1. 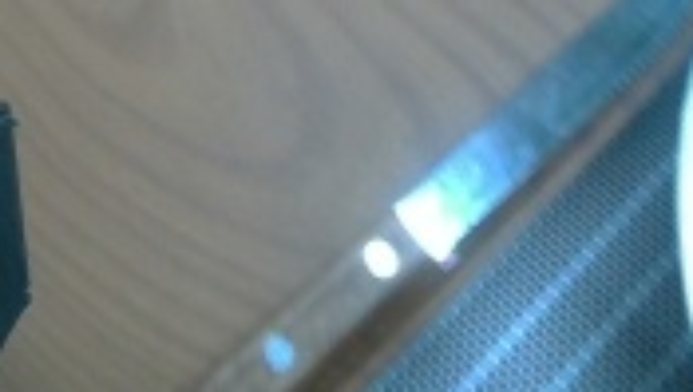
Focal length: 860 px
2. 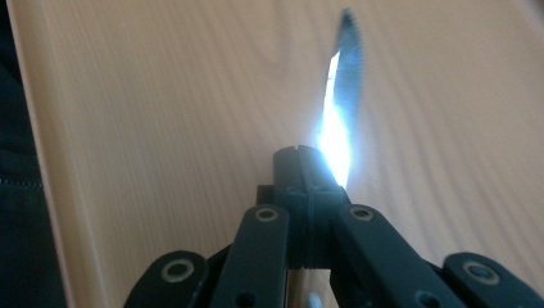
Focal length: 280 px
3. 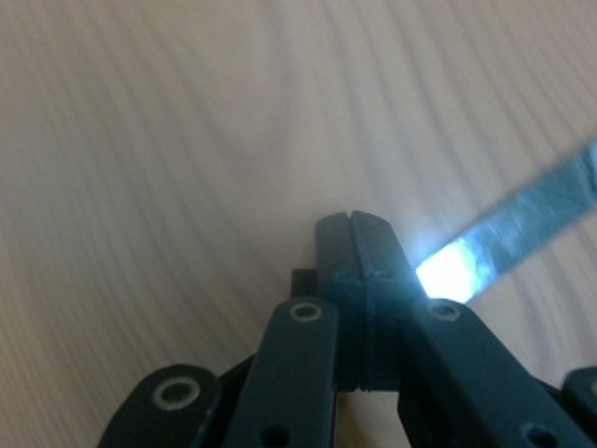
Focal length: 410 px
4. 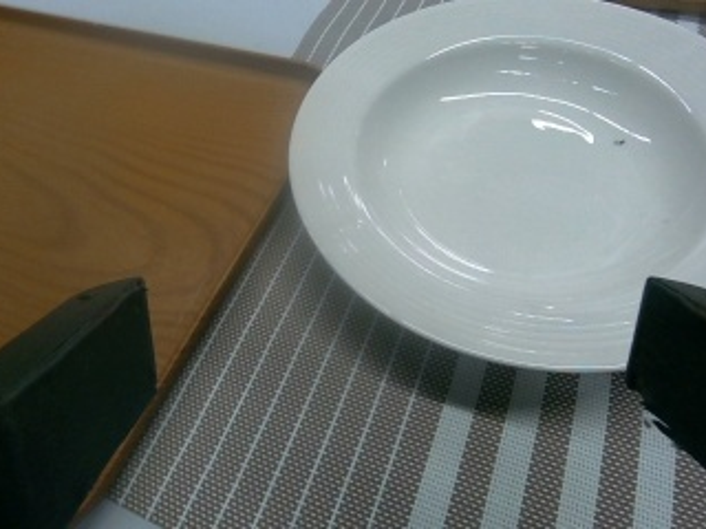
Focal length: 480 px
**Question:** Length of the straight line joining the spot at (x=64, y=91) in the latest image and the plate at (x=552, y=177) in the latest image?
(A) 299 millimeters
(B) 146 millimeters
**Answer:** A

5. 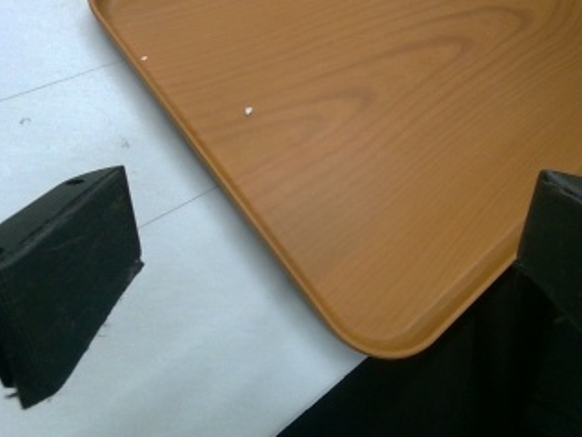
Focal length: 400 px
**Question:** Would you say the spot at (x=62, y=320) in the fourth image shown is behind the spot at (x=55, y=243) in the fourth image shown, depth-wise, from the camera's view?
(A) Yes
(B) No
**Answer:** B

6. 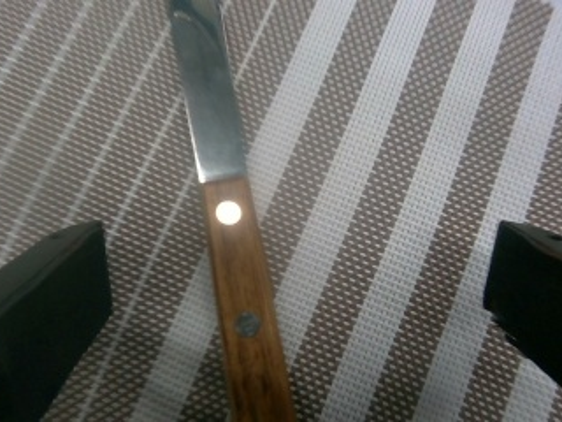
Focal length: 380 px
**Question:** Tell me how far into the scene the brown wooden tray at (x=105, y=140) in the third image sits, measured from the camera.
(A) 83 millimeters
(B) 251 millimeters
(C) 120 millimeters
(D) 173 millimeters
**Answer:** C

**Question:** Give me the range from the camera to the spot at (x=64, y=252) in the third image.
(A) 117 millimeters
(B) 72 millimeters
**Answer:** A

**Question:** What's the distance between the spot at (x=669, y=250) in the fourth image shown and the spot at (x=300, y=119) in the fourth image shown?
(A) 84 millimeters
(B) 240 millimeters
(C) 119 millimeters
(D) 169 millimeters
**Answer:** D

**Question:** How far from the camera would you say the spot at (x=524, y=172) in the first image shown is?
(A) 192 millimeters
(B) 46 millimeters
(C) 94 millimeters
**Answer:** A

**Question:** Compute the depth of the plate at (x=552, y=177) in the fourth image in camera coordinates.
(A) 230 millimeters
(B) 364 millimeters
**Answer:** A

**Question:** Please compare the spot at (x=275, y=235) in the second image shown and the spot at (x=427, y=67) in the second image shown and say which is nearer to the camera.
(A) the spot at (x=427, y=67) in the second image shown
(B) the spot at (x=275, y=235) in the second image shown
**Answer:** B

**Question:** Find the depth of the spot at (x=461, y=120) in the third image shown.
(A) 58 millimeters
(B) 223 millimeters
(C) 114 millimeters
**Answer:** C

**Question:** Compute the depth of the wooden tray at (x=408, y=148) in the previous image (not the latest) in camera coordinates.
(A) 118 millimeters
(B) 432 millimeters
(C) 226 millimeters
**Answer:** C

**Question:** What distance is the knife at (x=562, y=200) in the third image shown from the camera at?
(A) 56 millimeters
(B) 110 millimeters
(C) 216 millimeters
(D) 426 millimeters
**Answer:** B

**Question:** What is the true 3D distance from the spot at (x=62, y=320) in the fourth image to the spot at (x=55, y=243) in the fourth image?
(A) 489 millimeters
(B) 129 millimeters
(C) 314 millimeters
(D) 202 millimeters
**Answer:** D

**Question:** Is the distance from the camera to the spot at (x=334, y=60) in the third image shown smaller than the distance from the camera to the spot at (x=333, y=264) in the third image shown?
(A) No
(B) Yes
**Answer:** A

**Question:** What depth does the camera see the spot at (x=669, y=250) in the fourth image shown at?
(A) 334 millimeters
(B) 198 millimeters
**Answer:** B

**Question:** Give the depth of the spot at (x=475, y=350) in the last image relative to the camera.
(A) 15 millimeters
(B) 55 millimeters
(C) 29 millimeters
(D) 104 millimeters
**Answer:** D

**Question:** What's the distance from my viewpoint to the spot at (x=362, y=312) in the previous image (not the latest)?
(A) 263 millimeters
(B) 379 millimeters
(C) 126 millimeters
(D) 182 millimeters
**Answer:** D

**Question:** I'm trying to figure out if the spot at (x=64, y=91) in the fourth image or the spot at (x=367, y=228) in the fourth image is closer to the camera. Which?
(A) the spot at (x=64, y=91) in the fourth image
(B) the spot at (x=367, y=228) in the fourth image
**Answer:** B

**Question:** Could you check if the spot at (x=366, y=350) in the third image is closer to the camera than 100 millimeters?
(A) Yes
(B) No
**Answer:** A

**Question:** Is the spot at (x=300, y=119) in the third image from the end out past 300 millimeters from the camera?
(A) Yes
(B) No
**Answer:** B

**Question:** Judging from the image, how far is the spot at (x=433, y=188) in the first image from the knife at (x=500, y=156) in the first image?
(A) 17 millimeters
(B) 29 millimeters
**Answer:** A

